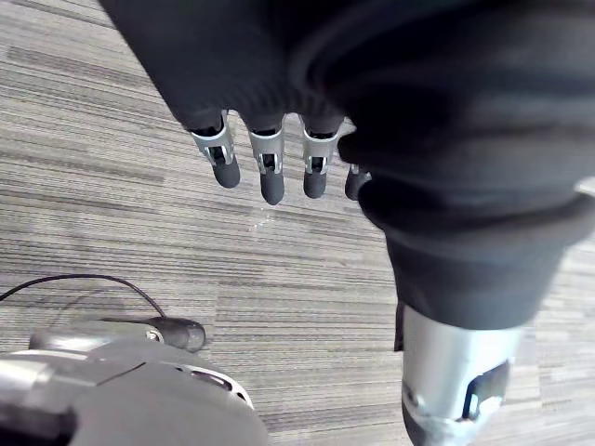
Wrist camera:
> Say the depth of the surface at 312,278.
0.608 m or so.
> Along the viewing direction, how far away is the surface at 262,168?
It's 0.177 m away.
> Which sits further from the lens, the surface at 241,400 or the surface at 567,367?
That's the surface at 567,367.
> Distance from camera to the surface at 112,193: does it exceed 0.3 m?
yes
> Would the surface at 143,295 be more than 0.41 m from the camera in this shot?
yes
